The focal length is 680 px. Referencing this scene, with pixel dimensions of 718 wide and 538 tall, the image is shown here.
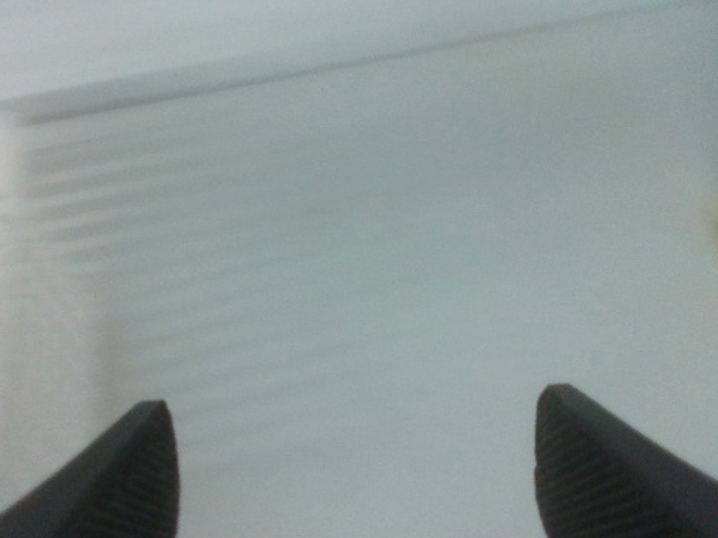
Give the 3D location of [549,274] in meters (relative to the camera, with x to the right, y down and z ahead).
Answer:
(0.115, 0.003, 0.414)

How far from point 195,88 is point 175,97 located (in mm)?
16

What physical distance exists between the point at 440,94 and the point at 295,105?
105mm

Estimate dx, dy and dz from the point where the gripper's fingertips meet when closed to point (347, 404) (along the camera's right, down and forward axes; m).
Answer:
(-0.007, 0.044, 0.255)

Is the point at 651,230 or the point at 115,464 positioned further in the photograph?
the point at 651,230

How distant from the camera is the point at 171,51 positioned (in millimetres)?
456

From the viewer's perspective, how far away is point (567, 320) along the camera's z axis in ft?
1.298

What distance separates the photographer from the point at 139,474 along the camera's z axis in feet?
0.320

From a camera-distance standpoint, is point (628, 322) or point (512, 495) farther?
point (628, 322)

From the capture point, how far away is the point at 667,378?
0.374 m

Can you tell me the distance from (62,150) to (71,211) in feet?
0.170

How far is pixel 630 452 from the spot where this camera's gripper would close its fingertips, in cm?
4.5

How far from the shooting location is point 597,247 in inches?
16.61

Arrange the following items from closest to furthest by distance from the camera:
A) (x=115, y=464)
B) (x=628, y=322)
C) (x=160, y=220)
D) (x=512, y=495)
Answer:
(x=115, y=464) < (x=512, y=495) < (x=628, y=322) < (x=160, y=220)

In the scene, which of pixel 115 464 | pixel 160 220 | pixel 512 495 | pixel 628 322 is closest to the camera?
pixel 115 464

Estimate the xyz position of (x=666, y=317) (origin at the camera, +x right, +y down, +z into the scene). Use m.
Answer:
(0.176, 0.028, 0.394)

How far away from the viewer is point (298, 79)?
0.501 m

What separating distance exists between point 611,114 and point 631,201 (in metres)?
0.077

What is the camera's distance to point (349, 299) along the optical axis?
1.341 feet

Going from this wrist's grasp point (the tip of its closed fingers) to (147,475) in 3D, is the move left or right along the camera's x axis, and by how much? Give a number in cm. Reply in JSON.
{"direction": "left", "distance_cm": 3.2}

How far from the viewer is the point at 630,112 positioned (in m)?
0.482

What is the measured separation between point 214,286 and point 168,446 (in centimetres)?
31.4

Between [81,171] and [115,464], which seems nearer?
[115,464]

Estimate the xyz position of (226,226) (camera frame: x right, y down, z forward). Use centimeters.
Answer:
(-8.7, -2.8, 44.2)

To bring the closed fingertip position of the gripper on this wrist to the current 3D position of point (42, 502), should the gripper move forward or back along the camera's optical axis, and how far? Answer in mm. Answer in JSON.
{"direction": "back", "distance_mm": 37}

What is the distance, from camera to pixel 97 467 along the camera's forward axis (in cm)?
9.1

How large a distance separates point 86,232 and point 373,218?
19.0 cm
